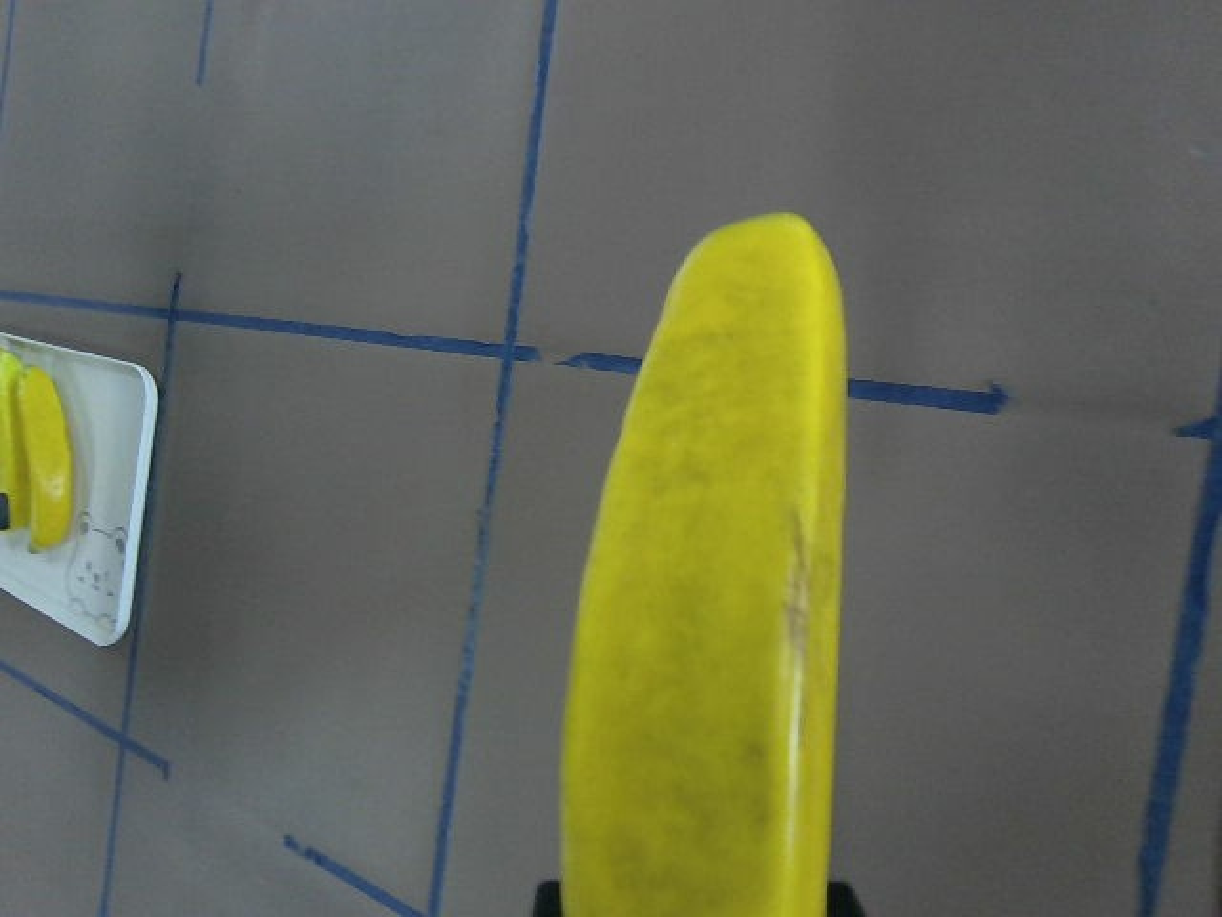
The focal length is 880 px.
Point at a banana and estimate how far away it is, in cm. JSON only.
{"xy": [701, 679], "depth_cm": 11.4}
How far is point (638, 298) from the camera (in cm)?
53.4
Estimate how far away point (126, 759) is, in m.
0.818
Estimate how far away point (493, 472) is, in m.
0.590
